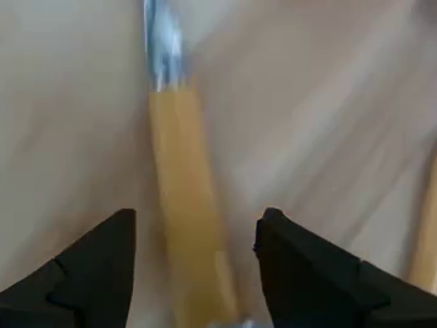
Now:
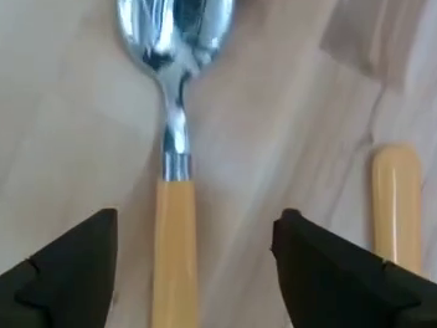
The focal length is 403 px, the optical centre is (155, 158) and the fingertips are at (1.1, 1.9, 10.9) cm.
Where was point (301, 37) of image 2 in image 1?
out of view
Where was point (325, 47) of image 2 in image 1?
[419, 11]
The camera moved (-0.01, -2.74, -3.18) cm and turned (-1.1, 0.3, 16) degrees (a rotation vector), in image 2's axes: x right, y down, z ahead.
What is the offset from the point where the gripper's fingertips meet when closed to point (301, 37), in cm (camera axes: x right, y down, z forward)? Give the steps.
Same point in image 1: out of view, so can't triangulate
Depth by eye ≈ 15.9 cm
Right of the camera = (x − centre x) × depth / focal length = (301 − 155) × 15.9 / 403 = 5.8 cm
Down from the camera = (y − centre y) × depth / focal length = (37 − 158) × 15.9 / 403 = -4.8 cm
Offset = (right, down, depth) − fingertips = (5.8, -4.8, 15.9) − (1.1, 1.9, 10.9) = (4.7, -6.7, 5.0) cm
Between the fingers? no
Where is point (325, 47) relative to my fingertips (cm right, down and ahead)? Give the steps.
Same point in image 1: (419, 11)
Lens distortion: small
Without the rotation = (419, 11) rotated by (1.1, -0.3, -16) degrees = (366, -65)
Parallax in y = -65 − 47 = -112 px
Pixels from centre = -65 − 158 = -223 px
Depth = (focal length × move down − pixels from centre × move ahead) / parallax = (403 × (-2.74) − (-223) × (-3.18)) / (-112) = (-1104.22 − 709.14) / (-112) = -1813.36 / (-112) = 16.2 cm
Right of the camera = (x − centre x) × depth / focal length = (325 − 155) × 16.2 / 403 = 6.8 cm
Down from the camera = (y − centre y) × depth / focal length = (47 − 158) × 16.2 / 403 = -4.5 cm
Offset = (right, down, depth) − fingertips = (6.8, -4.5, 16.2) − (1.1, 1.9, 10.9) = (5.7, -6.4, 5.3) cm
Between the fingers? no
